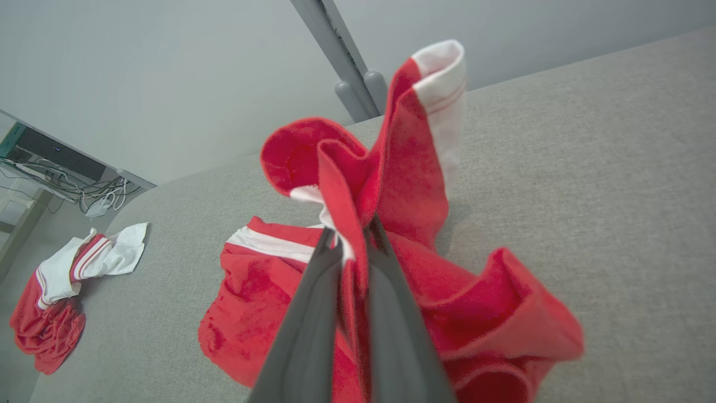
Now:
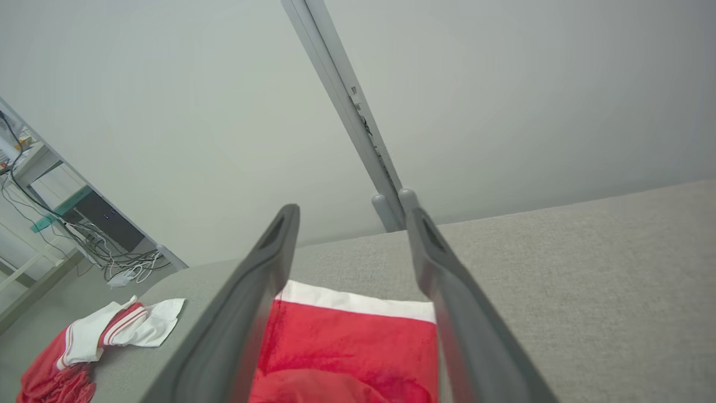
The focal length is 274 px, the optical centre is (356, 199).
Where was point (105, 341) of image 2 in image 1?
[76, 277]
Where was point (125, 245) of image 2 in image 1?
[89, 175]
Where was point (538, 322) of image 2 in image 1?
[507, 205]
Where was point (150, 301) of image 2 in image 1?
[115, 230]
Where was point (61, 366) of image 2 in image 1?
[43, 306]
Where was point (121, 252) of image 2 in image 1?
[87, 183]
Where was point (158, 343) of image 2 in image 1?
[130, 270]
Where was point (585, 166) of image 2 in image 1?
[574, 23]
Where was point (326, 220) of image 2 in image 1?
[289, 119]
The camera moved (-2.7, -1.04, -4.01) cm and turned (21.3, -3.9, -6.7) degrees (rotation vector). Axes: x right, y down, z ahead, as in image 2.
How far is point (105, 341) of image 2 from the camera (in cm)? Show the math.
Match in image 1: (76, 277)
Lens distortion: too large to triangulate
Estimated depth ≈ 39.1 cm
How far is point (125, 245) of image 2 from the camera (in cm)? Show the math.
Match in image 1: (89, 175)
Lens distortion: too large to triangulate
Estimated depth ≈ 182.8 cm
